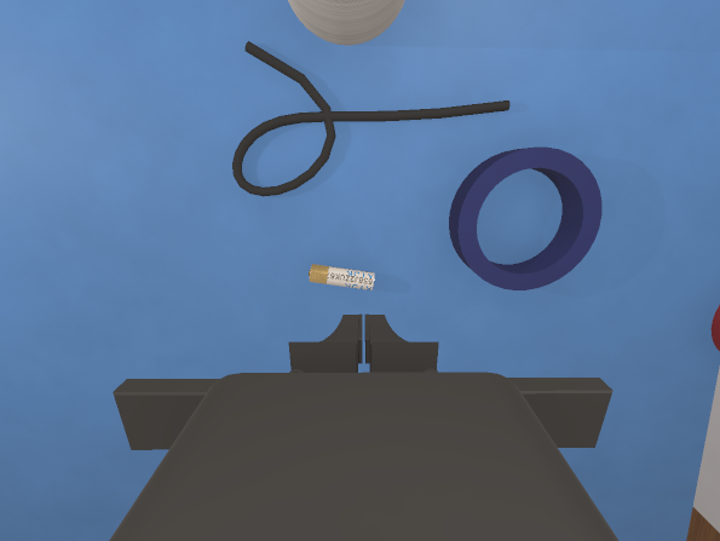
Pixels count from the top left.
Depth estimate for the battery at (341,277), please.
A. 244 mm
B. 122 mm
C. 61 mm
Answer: A
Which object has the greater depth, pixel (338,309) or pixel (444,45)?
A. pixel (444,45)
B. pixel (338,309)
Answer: B
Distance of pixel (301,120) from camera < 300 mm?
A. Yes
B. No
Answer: A
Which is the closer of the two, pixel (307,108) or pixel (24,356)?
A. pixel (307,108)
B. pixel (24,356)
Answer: A
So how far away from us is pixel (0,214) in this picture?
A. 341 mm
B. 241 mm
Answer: B
